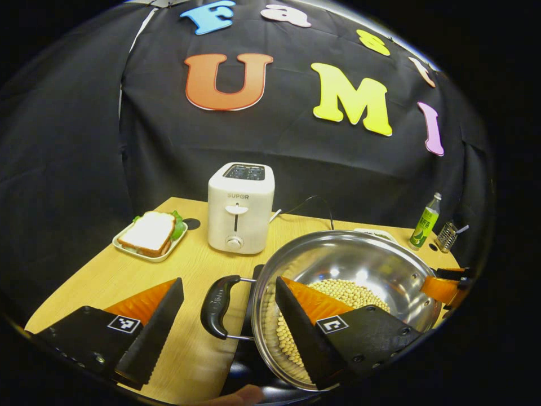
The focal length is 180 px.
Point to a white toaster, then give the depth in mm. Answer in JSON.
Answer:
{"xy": [240, 209], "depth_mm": 292}

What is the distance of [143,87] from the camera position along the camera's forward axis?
395mm

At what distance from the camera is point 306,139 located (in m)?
0.559

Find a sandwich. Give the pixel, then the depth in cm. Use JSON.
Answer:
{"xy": [151, 234], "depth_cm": 28.5}

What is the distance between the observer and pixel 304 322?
8.0 centimetres

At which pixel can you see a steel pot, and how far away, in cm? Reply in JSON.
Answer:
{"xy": [354, 262], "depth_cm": 25.6}

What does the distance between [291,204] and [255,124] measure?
329mm

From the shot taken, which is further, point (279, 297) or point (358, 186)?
point (358, 186)

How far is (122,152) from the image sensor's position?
44.9cm

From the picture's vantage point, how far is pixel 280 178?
596 mm

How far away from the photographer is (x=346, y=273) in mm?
252

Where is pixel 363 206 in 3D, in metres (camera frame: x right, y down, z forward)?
(0.373, 0.012, 0.646)

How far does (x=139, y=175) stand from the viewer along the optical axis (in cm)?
53.3

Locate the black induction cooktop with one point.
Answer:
[243, 361]

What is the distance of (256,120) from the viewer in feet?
1.724

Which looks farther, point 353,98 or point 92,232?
point 353,98

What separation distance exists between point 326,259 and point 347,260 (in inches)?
1.64

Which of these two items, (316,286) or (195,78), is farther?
(195,78)

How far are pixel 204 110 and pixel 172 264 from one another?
20.59 inches

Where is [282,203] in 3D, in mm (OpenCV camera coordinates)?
(43, 1, 626)

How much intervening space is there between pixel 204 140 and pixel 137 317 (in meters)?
0.578
